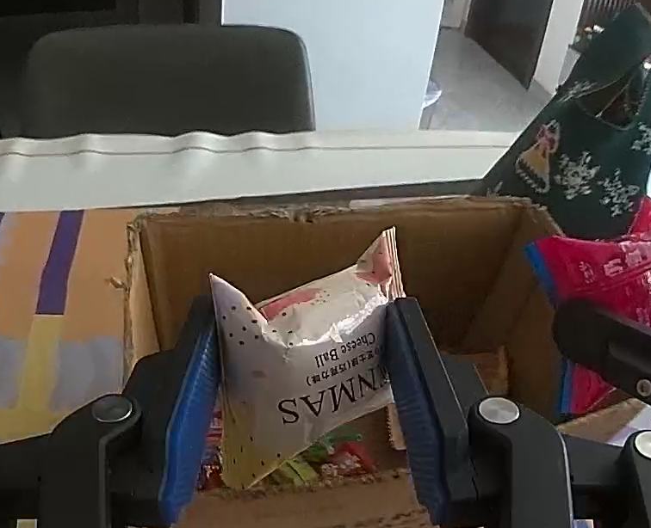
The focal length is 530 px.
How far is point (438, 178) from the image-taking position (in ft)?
1.961

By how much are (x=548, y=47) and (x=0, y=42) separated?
3040 mm

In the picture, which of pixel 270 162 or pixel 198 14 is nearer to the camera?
pixel 270 162

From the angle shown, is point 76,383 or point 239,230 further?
point 76,383

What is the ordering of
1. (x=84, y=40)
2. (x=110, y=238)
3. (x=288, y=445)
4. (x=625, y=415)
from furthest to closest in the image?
(x=84, y=40) → (x=110, y=238) → (x=625, y=415) → (x=288, y=445)

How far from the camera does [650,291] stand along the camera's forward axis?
149 mm

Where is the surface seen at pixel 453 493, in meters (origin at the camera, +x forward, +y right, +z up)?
(0.068, 0.018, -0.033)

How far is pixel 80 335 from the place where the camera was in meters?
0.374

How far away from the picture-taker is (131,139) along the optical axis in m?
0.578

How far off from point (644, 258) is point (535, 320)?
0.169 metres

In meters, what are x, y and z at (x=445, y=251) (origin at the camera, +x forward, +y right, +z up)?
(0.315, 0.073, 0.006)

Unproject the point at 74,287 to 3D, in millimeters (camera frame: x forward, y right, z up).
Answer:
(408, -208, -25)

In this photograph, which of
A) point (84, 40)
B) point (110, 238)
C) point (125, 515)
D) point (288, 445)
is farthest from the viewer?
point (84, 40)

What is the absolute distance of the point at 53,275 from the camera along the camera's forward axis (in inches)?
16.24

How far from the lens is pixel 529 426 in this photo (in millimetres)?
74

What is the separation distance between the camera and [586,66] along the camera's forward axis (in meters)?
0.373

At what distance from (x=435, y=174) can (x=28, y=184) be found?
45.9 cm

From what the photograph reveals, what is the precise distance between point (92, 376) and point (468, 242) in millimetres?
272

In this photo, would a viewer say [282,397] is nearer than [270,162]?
Yes

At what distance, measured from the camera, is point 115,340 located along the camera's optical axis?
1.238ft

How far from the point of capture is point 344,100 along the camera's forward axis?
4.769 feet

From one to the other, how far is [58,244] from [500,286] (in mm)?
375

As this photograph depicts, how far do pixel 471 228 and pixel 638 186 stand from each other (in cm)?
17.3
